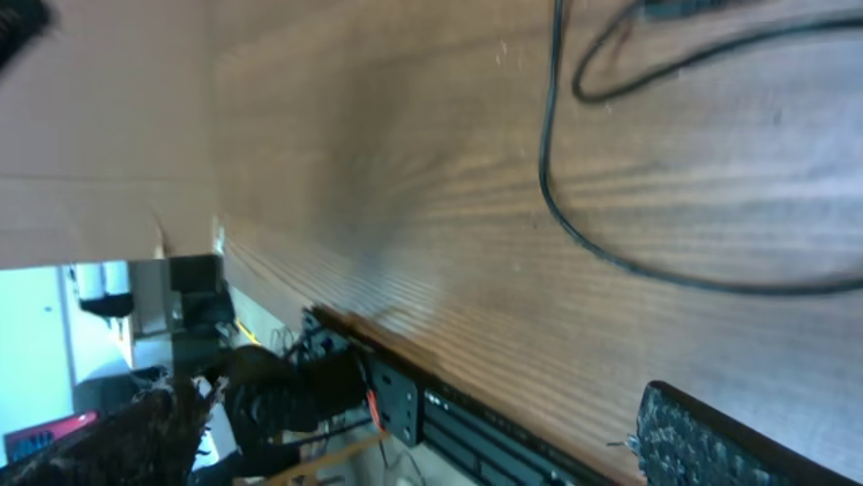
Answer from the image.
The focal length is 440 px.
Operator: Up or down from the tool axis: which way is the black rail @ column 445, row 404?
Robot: Down.
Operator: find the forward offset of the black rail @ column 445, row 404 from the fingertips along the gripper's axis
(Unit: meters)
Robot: 0.212 meters.
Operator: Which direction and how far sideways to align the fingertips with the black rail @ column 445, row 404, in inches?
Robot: 0.5 inches right.
